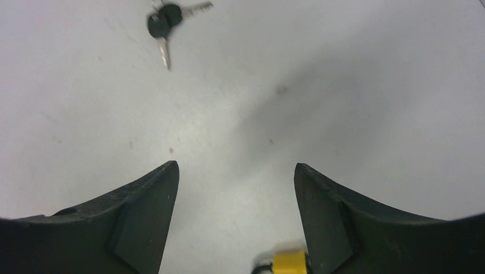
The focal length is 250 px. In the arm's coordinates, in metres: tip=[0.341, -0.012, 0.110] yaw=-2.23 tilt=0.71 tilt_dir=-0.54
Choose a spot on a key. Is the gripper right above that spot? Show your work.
Key: pixel (169, 15)
Spot straight below the gripper: (248, 137)
Gap right in the image ≈ -0.077 m
Gap up in the image ≈ 0.119 m
Image right, in the arm's axes = (cos(yaw), sin(yaw)) = (cos(-2.23), sin(-2.23)) = (-0.612, -0.790)
Image up, in the arm's axes = (-sin(yaw), cos(yaw)) = (0.790, -0.612)
Move = gap right × image right + gap up × image up = -0.077 × (-0.612, -0.790) + 0.119 × (0.790, -0.612) = (0.141, -0.012) m
Goal = tip + move = (0.341, -0.012) + (0.141, -0.012) = (0.482, -0.024) m
Distance to move = √(0.141² + (-0.012)²) = 0.142 m
Lined up (within 0.02 m)? 0.142 ≥ 0.02, so no
